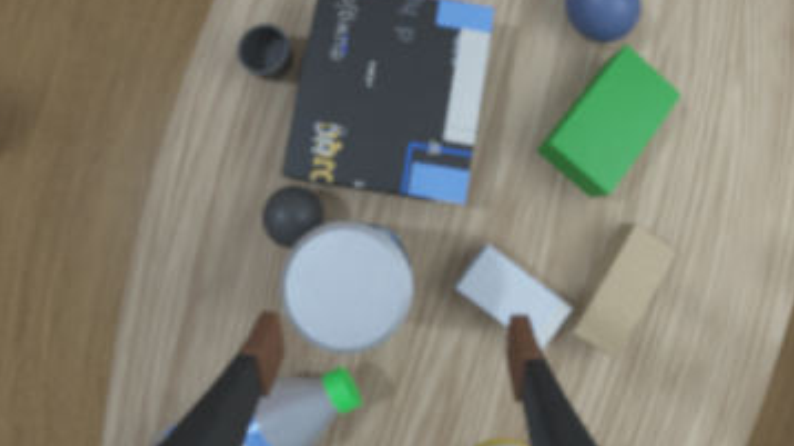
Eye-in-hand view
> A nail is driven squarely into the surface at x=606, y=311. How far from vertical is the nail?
0°
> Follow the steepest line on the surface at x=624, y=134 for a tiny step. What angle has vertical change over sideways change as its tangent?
0°
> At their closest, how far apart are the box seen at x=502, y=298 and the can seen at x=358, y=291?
3.0 centimetres
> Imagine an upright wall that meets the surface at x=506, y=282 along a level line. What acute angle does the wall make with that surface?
90°
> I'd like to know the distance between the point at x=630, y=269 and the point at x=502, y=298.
9.2 centimetres
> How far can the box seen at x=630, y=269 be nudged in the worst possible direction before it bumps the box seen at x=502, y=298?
0.7 centimetres
